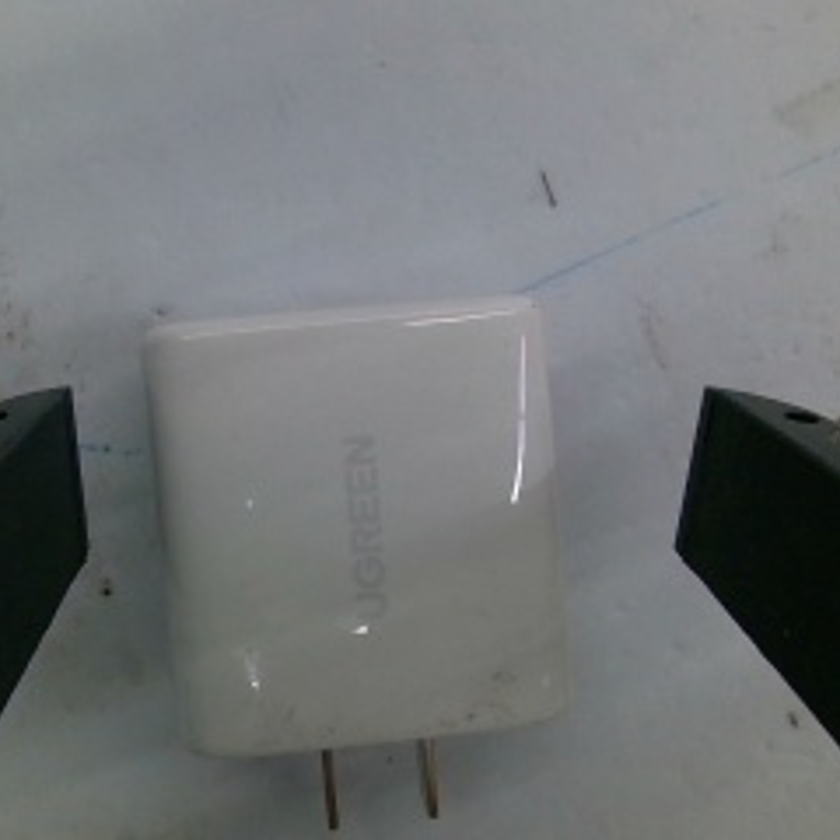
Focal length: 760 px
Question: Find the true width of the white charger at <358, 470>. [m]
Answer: 0.043 meters

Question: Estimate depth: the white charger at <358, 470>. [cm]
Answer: 8.4 centimeters

